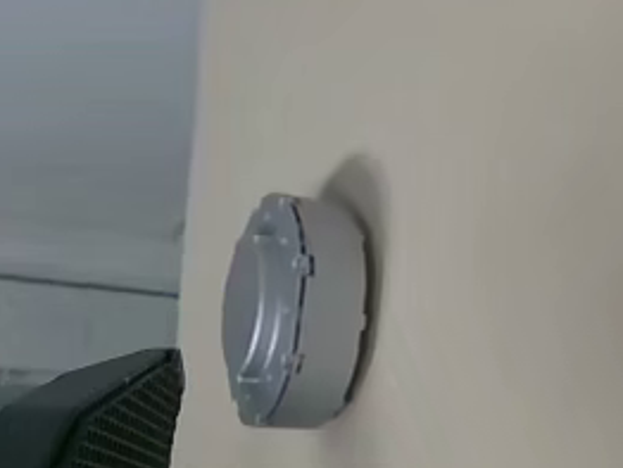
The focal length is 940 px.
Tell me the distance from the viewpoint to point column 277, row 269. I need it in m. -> Point column 277, row 269 sits about 0.357 meters away.
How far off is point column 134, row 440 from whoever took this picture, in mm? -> It's 87 millimeters away.
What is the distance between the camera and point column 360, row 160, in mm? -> I'd estimate 385 millimeters.
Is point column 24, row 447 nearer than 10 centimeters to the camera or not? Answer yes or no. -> Yes
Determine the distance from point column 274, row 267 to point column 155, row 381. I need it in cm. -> Somewhere around 26.4 centimeters.
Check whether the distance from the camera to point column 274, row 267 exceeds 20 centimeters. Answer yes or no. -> Yes
